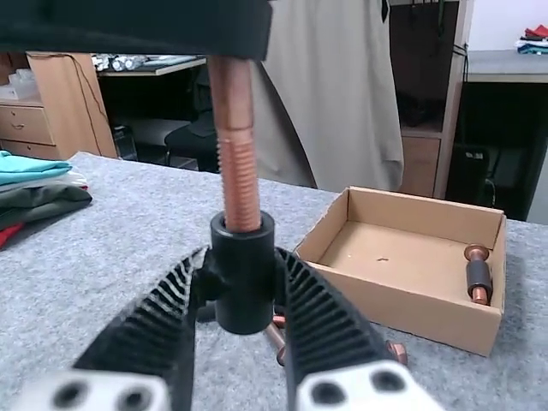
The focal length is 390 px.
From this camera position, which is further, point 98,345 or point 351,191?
point 351,191

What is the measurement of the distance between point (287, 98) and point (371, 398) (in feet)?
2.625

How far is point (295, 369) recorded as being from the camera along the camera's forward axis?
8.4 cm

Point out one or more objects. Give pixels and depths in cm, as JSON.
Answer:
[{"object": "black sleeve", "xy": [245, 282], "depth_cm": 11.8}]

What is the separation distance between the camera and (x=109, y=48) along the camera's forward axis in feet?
0.292

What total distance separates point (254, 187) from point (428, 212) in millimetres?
329

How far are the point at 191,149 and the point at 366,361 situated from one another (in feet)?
6.279

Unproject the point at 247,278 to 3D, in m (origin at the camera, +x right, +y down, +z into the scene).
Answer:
(-0.006, 0.024, 0.117)

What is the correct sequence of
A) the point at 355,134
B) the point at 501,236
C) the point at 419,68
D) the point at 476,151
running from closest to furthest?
the point at 501,236, the point at 355,134, the point at 419,68, the point at 476,151

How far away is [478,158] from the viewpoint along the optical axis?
1.489 m

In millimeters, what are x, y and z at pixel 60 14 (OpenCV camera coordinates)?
(-42, -37, 79)

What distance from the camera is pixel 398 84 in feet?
4.342

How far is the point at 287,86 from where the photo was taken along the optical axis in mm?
825

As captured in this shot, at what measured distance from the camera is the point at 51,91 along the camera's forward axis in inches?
66.42

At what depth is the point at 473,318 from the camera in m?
0.256

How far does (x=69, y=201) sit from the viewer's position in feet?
1.709

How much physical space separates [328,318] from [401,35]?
134.0 centimetres

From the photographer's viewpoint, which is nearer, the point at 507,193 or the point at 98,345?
the point at 98,345
